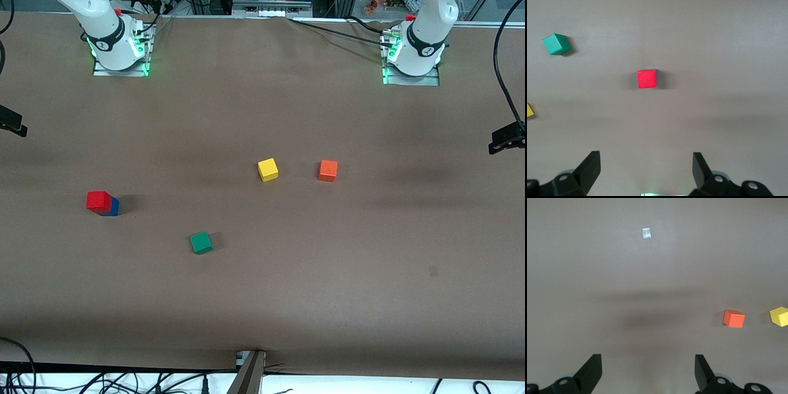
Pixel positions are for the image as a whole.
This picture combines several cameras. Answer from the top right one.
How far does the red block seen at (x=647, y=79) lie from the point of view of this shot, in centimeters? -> 44.5 cm.
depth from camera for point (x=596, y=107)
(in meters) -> 0.575 m.
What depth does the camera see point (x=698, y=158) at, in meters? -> 0.134 m.
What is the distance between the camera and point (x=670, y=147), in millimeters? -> 593 mm.
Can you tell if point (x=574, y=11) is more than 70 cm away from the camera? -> No.
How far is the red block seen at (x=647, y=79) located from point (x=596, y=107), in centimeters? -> 24.9 cm.
